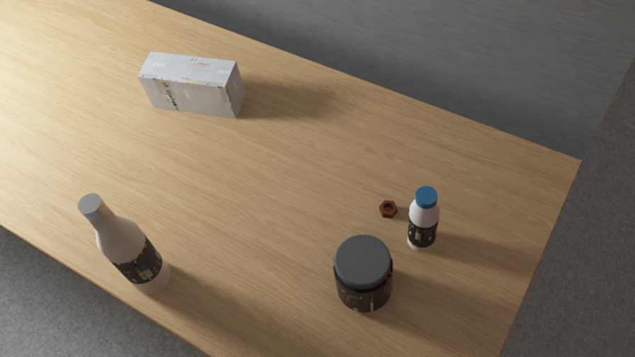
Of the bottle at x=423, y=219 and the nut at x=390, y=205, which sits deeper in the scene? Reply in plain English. Of the bottle at x=423, y=219 and the nut at x=390, y=205, the one with the larger depth is the nut.
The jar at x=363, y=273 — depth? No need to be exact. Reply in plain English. The distance from the camera to the jar at x=363, y=273 is 769 mm.
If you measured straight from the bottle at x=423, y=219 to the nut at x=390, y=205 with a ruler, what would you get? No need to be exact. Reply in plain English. Taking depth into account, the bottle at x=423, y=219 and the nut at x=390, y=205 are 130 mm apart.
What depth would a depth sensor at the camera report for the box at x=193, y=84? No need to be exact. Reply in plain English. The scene depth at the box at x=193, y=84 is 1011 mm.
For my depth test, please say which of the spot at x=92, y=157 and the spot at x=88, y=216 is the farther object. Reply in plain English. Comparing how far the spot at x=92, y=157 and the spot at x=88, y=216 are from the camera, the farther is the spot at x=92, y=157.
